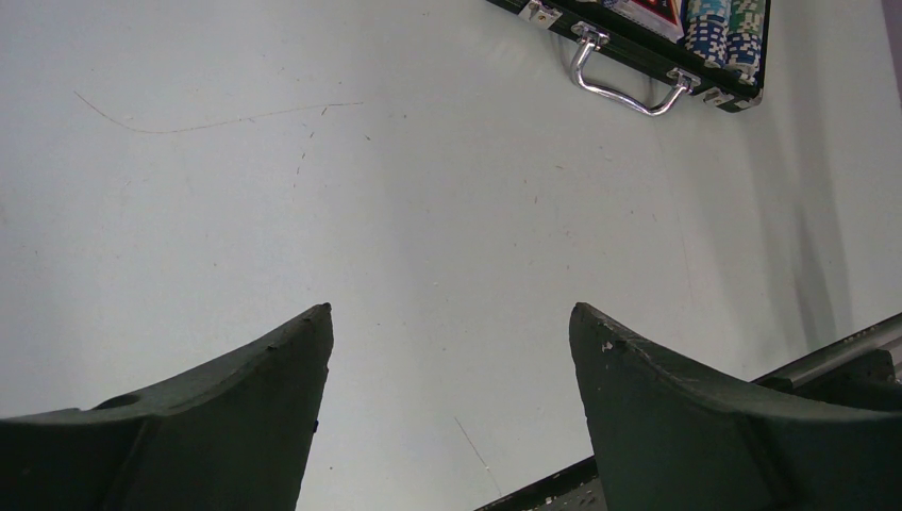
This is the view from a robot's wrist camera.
Quick sanity check: is the silver handle at [593, 37] closer than 30 in to the end effector tips? -> yes
